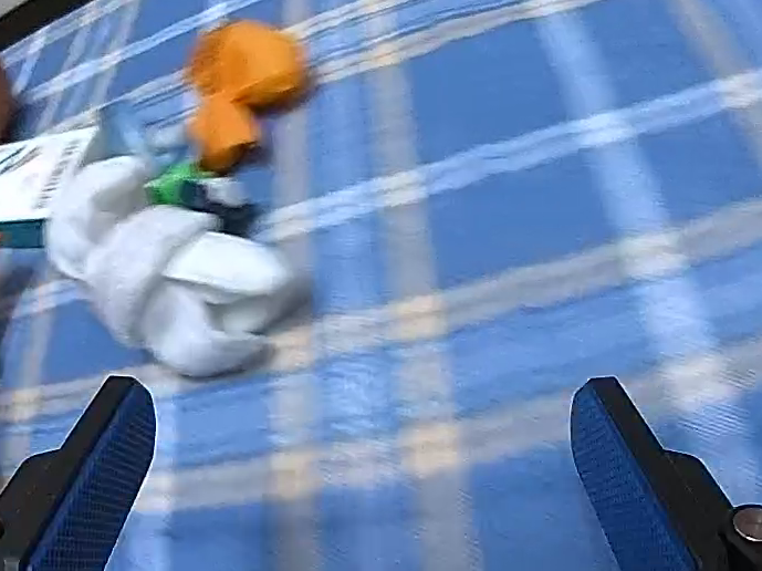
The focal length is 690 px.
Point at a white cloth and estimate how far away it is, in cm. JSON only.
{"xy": [184, 290], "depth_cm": 19.3}
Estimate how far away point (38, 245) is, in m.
0.272
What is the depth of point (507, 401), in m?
0.162
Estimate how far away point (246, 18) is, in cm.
32.0
